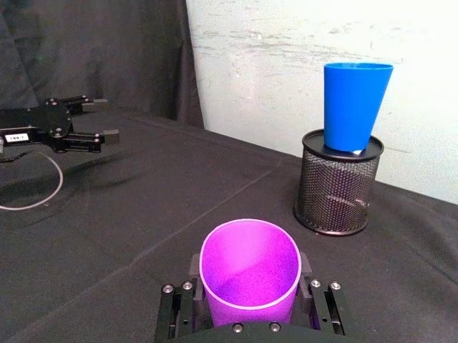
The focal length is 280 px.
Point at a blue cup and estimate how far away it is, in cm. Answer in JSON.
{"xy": [355, 86], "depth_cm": 25.4}
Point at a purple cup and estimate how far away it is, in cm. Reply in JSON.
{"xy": [250, 257], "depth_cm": 17.2}
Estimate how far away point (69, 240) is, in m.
0.320
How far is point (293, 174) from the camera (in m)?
0.447
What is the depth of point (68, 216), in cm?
36.1
